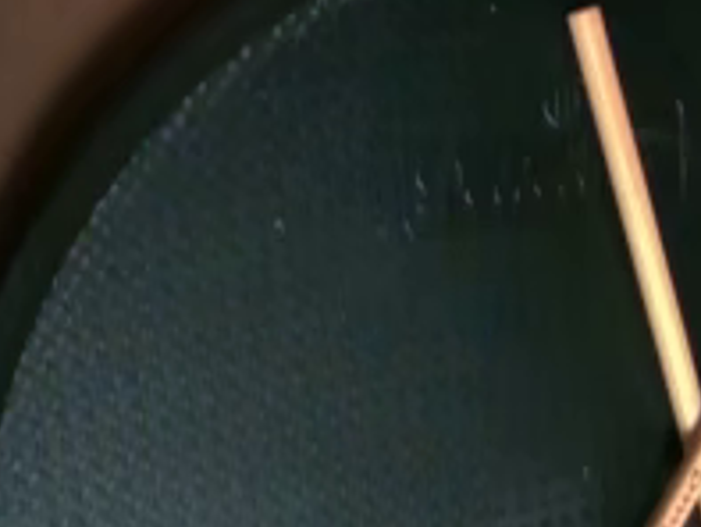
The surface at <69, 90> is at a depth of 0.28m.
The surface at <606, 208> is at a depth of 0.34m.
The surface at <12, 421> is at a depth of 0.27m.
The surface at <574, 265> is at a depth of 0.34m.
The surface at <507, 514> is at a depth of 0.34m.
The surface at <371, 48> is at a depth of 0.30m.
